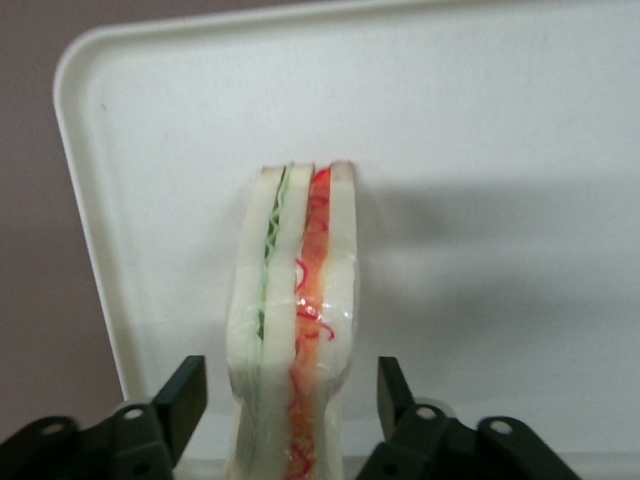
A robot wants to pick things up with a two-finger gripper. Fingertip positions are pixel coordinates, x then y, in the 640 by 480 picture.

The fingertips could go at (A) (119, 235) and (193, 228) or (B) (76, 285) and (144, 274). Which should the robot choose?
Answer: B

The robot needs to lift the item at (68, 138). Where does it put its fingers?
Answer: [[78, 253], [124, 248]]

